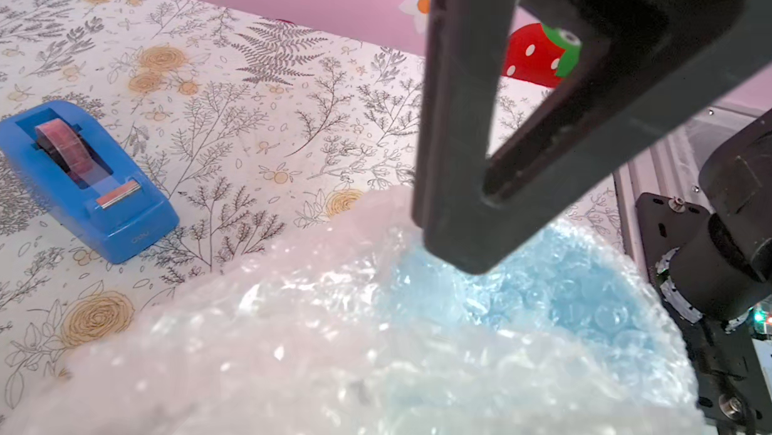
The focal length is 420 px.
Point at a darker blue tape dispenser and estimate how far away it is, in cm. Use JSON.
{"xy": [76, 170], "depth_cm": 28.5}
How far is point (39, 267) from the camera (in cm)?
28.2
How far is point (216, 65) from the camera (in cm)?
43.6
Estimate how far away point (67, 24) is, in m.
0.441
